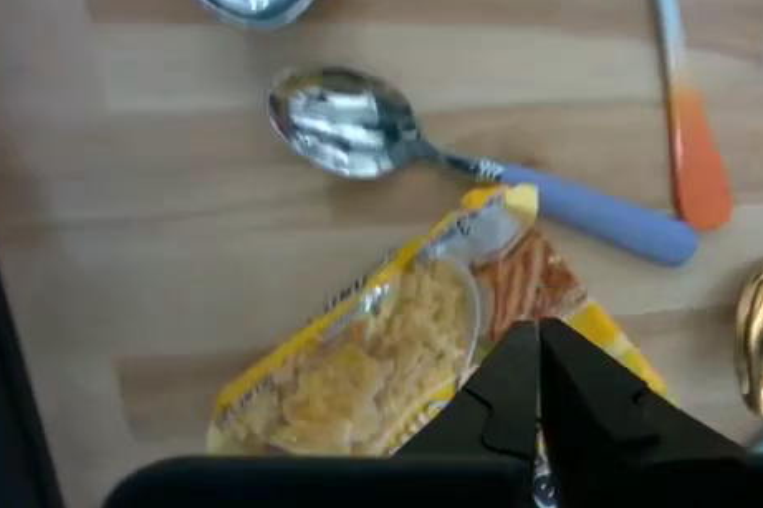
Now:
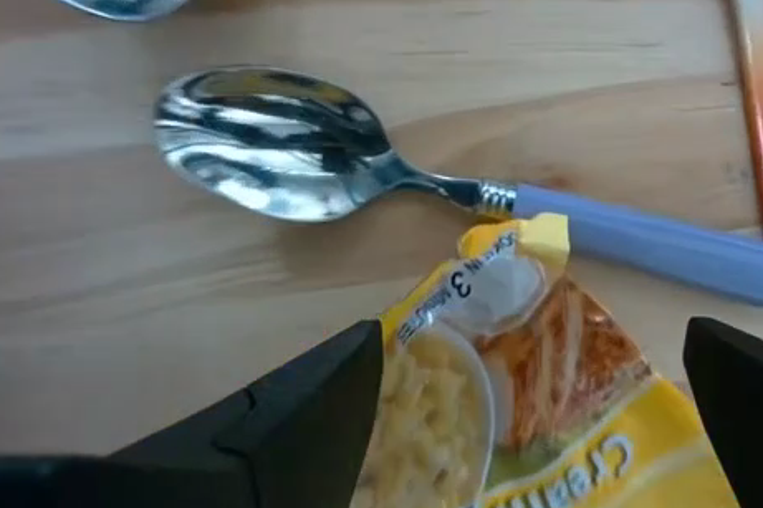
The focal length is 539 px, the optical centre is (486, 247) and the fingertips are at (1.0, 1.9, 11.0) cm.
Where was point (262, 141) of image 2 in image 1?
[337, 118]
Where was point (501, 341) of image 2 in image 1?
[487, 266]
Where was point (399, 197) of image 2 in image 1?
[418, 165]
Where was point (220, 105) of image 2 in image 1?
[317, 93]
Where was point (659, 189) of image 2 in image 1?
[605, 174]
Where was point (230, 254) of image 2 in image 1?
[298, 195]
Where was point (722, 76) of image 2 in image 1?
[653, 99]
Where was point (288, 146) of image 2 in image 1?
[354, 123]
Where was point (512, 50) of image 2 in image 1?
[510, 67]
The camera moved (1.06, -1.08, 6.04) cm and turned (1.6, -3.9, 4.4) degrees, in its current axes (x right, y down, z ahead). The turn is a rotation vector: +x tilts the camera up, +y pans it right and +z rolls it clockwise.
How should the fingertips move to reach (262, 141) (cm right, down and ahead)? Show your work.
Same point in image 1: (337, 118)
Lens distortion: small
With the camera's turn undone = (337, 118) rotated by (-1.6, 3.9, -4.4) degrees = (368, 146)
Shift in x = 368 - 262 = 106 px
Pixels from centre = 368 - 486 = -118 px
Depth = (focal length · move right - pixels from centre · move ahead) / shift = (539 · 1.06 - (-118) · 6.04) / 106 = (571.34 - (-712.72)) / 106 = 1284.06 / 106 = 12.1 cm
Right of the camera = (x - centre x) · depth / focal length = (262 - 486) · 12.1 / 539 = -5.0 cm
Down from the camera = (y - centre y) · depth / focal length = (141 - 247) · 12.1 / 539 = -2.4 cm
From the fingertips = (right, down, depth) - fingertips = (-5.0, -2.4, 12.1) - (1.0, 1.9, 11.0) = (-6.0, -4.3, 1.1) cm
Between the fingers? no
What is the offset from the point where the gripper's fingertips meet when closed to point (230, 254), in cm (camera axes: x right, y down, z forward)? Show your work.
Same point in image 1: (298, 195)
Lens distortion: small
With the camera's turn undone = (298, 195) rotated by (-1.6, 3.9, -4.4) degrees = (336, 224)
Shift in x = 336 - 230 = 106 px
Pixels from centre = 336 - 486 = -150 px
Depth = (focal length · move right - pixels from centre · move ahead) / shift = (539 · 1.06 - (-150) · 6.04) / 106 = (571.34 - (-906)) / 106 = 1477.34 / 106 = 13.9 cm
Right of the camera = (x - centre x) · depth / focal length = (230 - 486) · 13.9 / 539 = -6.6 cm
Down from the camera = (y - centre y) · depth / focal length = (254 - 247) · 13.9 / 539 = 0.2 cm
From the fingertips = (right, down, depth) - fingertips = (-6.6, 0.2, 13.9) - (1.0, 1.9, 11.0) = (-7.6, -1.7, 2.9) cm
Between the fingers? no
